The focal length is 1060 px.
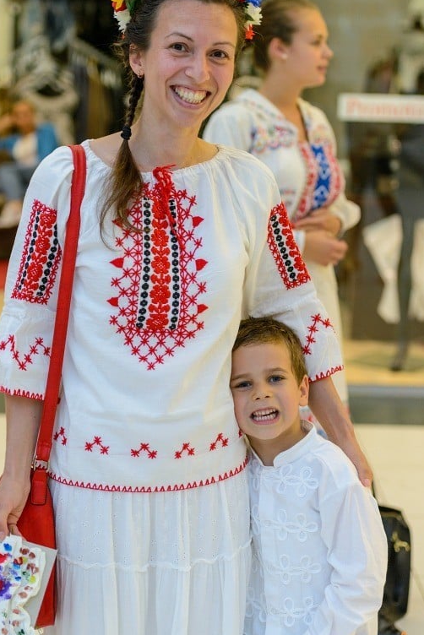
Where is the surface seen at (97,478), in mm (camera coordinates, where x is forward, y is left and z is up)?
(1607, 173, -243)

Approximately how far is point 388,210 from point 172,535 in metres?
3.86

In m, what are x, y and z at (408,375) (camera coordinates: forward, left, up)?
(5.33, -0.98, -0.29)

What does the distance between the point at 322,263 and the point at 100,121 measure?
487cm

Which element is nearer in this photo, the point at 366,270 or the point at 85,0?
the point at 366,270

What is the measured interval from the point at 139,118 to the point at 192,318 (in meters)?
0.34

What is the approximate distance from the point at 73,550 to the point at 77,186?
0.56 metres

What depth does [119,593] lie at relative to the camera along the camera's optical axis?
64.0 inches

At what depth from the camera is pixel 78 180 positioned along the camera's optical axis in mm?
1590

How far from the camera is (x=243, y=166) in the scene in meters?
1.71

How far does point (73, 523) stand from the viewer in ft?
5.36

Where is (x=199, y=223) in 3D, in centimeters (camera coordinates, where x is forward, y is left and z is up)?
(162, 2, 14)

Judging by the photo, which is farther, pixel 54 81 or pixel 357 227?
pixel 54 81

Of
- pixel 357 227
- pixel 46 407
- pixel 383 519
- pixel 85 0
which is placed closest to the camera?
pixel 46 407

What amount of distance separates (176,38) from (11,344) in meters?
0.52

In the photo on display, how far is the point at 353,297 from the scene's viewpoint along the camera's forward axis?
5.42 meters

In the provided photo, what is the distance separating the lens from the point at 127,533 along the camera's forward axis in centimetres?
162

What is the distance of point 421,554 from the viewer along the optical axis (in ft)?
10.6

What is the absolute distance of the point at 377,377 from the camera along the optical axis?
17.3 ft

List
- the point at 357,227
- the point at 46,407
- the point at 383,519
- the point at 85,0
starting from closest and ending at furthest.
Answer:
the point at 46,407 < the point at 383,519 < the point at 357,227 < the point at 85,0

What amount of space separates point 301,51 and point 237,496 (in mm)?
1396

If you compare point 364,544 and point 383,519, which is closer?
point 364,544

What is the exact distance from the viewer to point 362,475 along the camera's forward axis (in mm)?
1778
